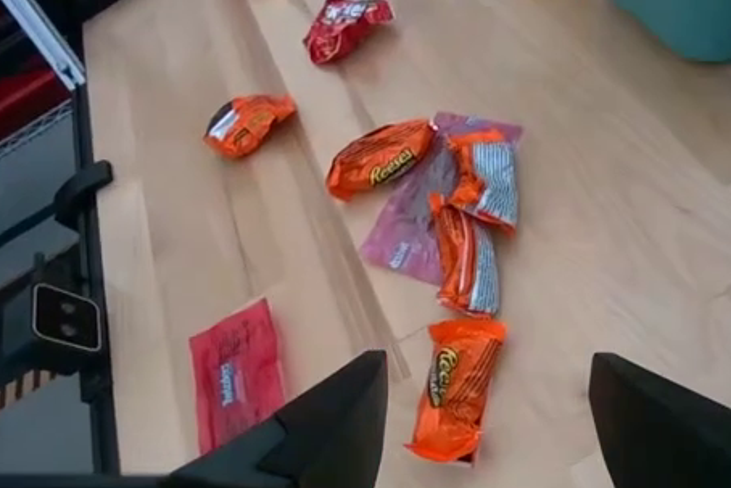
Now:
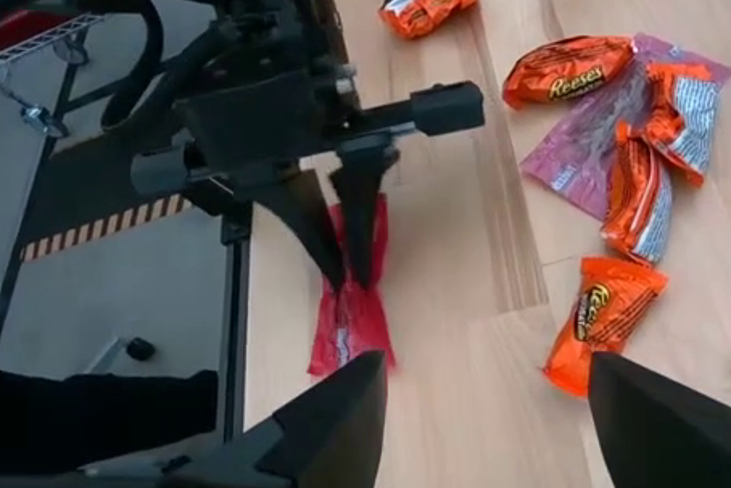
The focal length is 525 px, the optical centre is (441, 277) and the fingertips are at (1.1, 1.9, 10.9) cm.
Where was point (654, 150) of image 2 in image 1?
[465, 213]
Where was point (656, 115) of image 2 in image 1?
[461, 181]
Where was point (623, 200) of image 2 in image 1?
[452, 263]
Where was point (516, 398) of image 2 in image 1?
[398, 480]
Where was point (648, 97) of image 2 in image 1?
[456, 166]
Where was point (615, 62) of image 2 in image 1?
[420, 141]
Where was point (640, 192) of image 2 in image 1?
[462, 253]
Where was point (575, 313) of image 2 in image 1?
[428, 381]
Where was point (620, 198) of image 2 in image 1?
[450, 262]
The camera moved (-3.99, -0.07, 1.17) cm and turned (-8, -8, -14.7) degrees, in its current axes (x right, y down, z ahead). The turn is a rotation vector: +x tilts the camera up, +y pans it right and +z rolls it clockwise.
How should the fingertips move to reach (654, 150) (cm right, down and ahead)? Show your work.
Match in image 1: (465, 213)
Lens distortion: small
Corrected for the turn = (465, 213) rotated by (8, 8, 14.7) degrees = (566, 154)
Parallax in x = 566 - 654 = -88 px
Pixels from centre = 566 - 441 = 125 px
Depth = (focal length × move right - pixels from centre × move ahead) / parallax = (525 × (-3.99) - 125 × 1.17) / (-88) = (-2094.75 - 146.25) / (-88) = -2241 / (-88) = 25.5 cm
Right of the camera = (x - centre x) × depth / focal length = (654 - 441) × 25.5 / 525 = 10.3 cm
Down from the camera = (y - centre y) × depth / focal length = (150 - 277) × 25.5 / 525 = -6.2 cm
Offset = (right, down, depth) - fingertips = (10.3, -6.2, 25.5) - (1.1, 1.9, 10.9) = (9.2, -8.1, 14.6) cm
Would the fingertips close on that exact spot? no
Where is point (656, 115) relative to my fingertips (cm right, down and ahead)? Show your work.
Match in image 1: (461, 181)
Lens distortion: small
Corrected for the turn = (461, 181) rotated by (8, 8, 14.7) degrees = (572, 119)
Parallax in x = 572 - 656 = -84 px
Pixels from centre = 572 - 441 = 131 px
Depth = (focal length × move right - pixels from centre × move ahead) / parallax = (525 × (-3.99) - 131 × 1.17) / (-84) = (-2094.75 - 153.27) / (-84) = -2248.02 / (-84) = 26.8 cm
Right of the camera = (x - centre x) × depth / focal length = (656 - 441) × 26.8 / 525 = 11.0 cm
Down from the camera = (y - centre y) × depth / focal length = (115 - 277) × 26.8 / 525 = -8.3 cm
Offset = (right, down, depth) - fingertips = (11.0, -8.3, 26.8) - (1.1, 1.9, 10.9) = (9.9, -10.2, 15.9) cm
Would the fingertips close on that exact spot? no
